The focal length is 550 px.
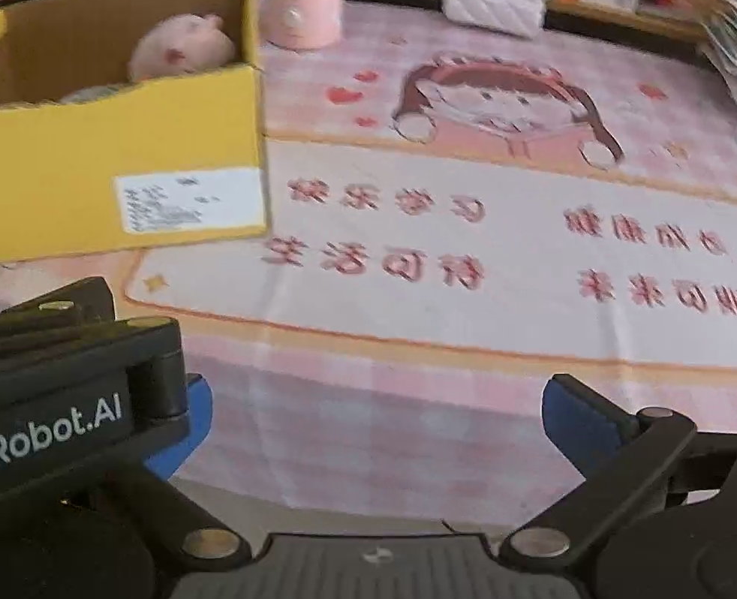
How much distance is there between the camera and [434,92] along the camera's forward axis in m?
0.50

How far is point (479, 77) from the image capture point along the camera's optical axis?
1.748 ft

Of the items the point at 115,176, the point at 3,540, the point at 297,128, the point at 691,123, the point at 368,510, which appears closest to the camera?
the point at 3,540

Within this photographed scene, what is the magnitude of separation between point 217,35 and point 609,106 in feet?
1.28

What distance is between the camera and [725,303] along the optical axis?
32.9 cm

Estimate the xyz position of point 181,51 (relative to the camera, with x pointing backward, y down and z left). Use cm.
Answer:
(-35.3, -17.3, 13.3)

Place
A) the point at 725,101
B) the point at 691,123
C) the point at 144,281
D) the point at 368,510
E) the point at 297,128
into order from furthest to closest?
the point at 725,101 > the point at 691,123 > the point at 297,128 > the point at 368,510 > the point at 144,281

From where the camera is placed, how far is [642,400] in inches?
10.98

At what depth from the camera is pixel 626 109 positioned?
51.6 cm

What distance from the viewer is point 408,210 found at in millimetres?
377

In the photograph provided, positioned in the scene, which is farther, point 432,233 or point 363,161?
point 363,161

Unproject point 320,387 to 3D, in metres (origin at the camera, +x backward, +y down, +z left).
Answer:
(-0.285, 0.045, 0.024)

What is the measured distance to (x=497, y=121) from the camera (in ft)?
1.54

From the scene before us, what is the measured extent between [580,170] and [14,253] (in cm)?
43.0

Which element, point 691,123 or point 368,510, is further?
point 691,123

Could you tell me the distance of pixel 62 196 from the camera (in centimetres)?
29.4

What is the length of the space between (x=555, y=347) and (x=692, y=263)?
0.15 m

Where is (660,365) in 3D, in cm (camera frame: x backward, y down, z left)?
(-29.5, 4.2, -17.0)

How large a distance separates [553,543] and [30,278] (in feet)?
1.16

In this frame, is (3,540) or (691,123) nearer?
(3,540)

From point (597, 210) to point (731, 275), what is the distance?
4.54 inches

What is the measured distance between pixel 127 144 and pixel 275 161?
0.485 feet

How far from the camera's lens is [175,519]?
6.3 centimetres
